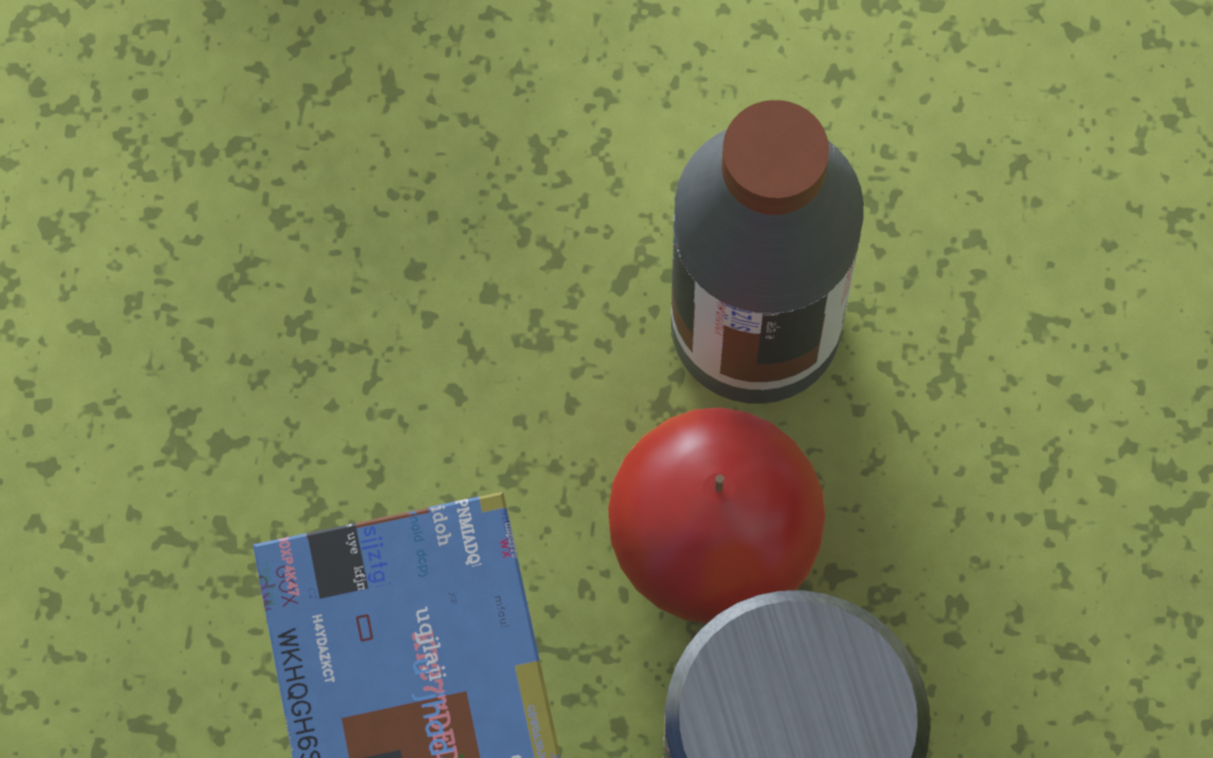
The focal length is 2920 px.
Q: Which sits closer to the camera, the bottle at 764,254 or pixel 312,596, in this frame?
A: Comparing how far the bottle at 764,254 and pixel 312,596 are from the camera, the nearer is pixel 312,596.
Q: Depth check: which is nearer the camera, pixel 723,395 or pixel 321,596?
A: Between pixel 723,395 and pixel 321,596, the one that comes first in depth is pixel 321,596.
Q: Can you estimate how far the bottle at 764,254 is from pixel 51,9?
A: distance from pixel 51,9 to the bottle at 764,254 is roughly 297 mm
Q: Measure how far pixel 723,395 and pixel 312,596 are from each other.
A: The Euclidean distance from pixel 723,395 to pixel 312,596 measures 337 mm.
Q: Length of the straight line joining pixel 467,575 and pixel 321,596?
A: As the crow flies, pixel 467,575 to pixel 321,596 is 32 mm.
